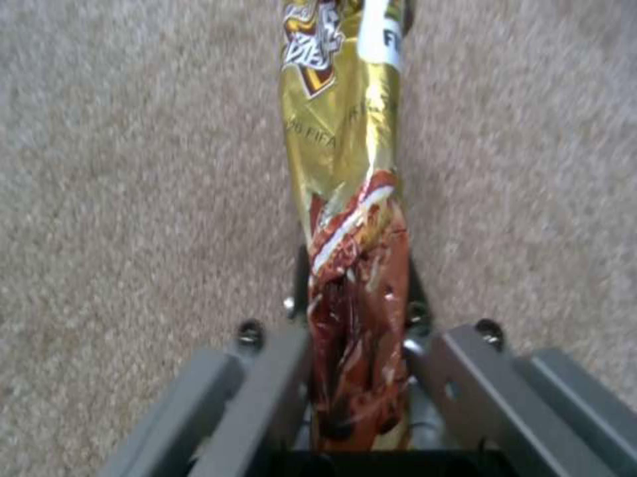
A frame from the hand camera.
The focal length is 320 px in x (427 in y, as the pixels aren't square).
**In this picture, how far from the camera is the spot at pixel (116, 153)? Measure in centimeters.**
Around 14.1 centimeters

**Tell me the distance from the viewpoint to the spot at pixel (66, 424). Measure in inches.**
Around 4.8 inches

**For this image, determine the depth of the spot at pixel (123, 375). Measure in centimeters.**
Around 12.6 centimeters

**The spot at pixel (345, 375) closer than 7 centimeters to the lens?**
Nope

